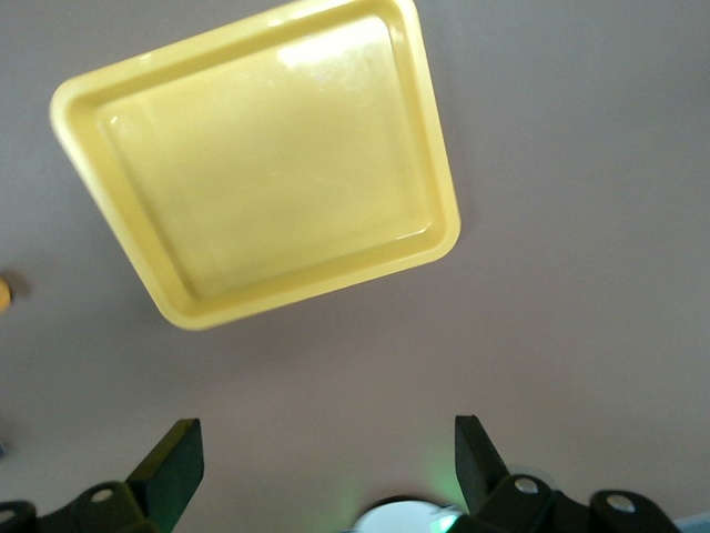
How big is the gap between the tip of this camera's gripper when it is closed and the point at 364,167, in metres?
0.315

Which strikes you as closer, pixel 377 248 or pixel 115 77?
pixel 115 77

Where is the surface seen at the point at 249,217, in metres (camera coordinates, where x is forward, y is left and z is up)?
(0.449, 0.113, 0.053)

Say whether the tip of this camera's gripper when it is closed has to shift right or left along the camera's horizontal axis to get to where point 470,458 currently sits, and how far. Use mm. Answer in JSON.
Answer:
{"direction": "right", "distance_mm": 44}

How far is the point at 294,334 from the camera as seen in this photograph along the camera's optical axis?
0.514 metres

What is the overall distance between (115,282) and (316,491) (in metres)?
0.410

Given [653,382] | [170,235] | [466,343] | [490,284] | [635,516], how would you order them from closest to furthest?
[635,516] < [170,235] < [490,284] < [466,343] < [653,382]

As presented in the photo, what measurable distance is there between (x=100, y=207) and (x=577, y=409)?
633mm

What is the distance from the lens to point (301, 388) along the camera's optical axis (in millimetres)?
549

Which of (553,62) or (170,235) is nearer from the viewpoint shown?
(553,62)

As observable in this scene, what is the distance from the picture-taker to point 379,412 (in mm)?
574

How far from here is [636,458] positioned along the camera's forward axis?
64.0 cm

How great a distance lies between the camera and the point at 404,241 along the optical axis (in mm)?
465

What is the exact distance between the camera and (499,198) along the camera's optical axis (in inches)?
17.87

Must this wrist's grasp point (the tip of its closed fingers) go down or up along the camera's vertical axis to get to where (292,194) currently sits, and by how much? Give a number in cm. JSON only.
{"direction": "up", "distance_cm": 13.5}

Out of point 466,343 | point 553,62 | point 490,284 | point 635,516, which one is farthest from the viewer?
point 466,343

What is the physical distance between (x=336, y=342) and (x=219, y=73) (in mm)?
315

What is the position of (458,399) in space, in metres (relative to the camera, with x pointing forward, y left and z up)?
(0.570, -0.135, -0.174)

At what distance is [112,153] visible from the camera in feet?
1.353

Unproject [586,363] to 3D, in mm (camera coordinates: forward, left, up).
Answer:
(556, -299, -125)

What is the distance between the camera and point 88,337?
19.71 inches

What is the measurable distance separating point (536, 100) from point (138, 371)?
0.541 meters

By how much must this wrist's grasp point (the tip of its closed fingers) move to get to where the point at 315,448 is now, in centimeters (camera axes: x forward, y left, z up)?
(43.1, 4.7, -19.0)

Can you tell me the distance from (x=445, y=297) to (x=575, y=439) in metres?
0.321

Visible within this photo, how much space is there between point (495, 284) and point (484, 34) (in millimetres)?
261

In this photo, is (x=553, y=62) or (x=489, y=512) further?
(x=553, y=62)

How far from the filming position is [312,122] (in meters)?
0.412
